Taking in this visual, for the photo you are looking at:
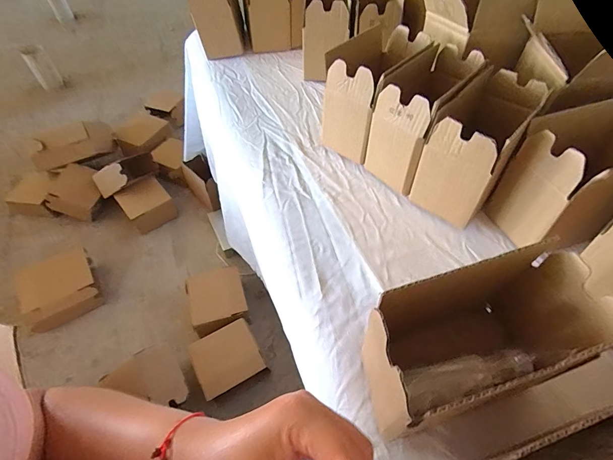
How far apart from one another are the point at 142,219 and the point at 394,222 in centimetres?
123.8

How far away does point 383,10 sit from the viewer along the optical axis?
72.8 centimetres

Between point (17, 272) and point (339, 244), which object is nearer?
point (339, 244)

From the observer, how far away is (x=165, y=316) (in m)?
1.242

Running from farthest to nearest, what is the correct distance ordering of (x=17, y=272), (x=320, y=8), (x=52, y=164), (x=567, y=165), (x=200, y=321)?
(x=52, y=164) > (x=17, y=272) > (x=200, y=321) > (x=320, y=8) > (x=567, y=165)

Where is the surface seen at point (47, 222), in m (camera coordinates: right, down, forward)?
(-1.166, -0.035, 1.553)

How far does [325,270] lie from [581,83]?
46.6 centimetres

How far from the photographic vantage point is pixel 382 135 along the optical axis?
56.9 cm

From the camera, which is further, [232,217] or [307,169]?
[232,217]

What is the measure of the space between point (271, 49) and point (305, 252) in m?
0.715

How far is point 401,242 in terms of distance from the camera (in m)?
0.548

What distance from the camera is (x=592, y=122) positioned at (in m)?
0.479

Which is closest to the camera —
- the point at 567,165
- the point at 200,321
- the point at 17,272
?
the point at 567,165

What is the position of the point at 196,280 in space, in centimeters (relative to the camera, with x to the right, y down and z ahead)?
(-38.4, 17.7, 120.4)

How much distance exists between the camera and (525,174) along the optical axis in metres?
0.471

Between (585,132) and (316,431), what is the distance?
55.3cm

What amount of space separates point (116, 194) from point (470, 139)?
144.7cm

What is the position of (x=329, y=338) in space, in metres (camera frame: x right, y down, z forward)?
(0.031, 0.143, 0.454)

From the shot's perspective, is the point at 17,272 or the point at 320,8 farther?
the point at 17,272

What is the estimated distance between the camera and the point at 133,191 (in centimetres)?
147.4

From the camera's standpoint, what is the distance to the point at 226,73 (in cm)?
91.9

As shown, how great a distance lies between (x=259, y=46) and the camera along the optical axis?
98.7 cm

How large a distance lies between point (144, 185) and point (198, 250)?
0.380 m
